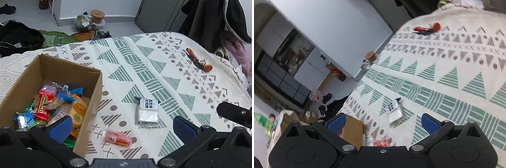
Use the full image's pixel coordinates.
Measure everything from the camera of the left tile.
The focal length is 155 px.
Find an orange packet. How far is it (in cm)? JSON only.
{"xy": [117, 136], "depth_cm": 29.9}
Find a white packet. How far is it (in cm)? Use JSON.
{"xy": [146, 112], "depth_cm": 36.4}
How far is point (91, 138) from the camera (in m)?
0.300
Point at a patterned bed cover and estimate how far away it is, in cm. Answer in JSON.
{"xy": [145, 57], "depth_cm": 53.8}
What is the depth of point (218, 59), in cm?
64.5
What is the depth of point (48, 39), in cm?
113.1
